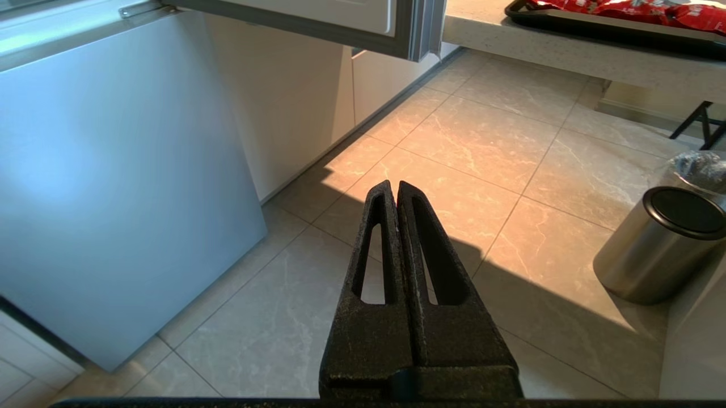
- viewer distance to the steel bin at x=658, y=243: 103.7 cm
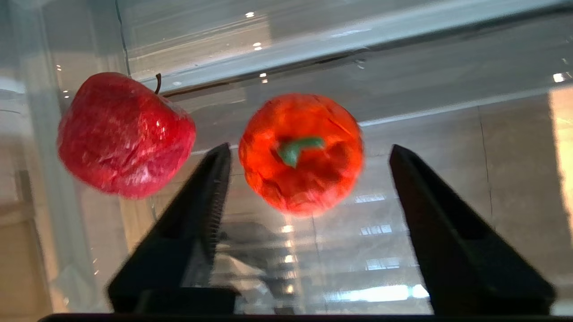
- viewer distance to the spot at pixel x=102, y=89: 17.4 cm
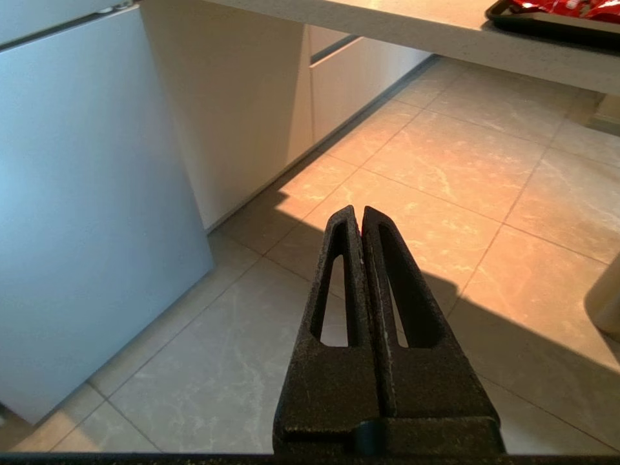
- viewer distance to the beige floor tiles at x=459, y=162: 176.7 cm
